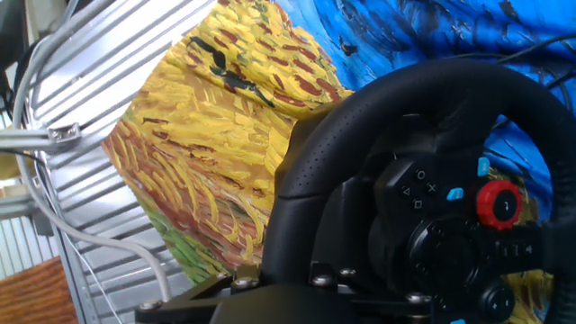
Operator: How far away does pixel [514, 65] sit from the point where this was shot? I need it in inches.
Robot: 15.8 inches
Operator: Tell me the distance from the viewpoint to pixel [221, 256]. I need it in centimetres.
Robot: 58.1 centimetres
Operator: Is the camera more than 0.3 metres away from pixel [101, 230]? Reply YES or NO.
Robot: YES
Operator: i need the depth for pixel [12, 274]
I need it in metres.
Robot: 0.812 metres
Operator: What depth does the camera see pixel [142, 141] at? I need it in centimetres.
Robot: 64.1 centimetres
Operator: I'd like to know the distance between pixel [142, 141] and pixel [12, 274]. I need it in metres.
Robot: 0.447 metres
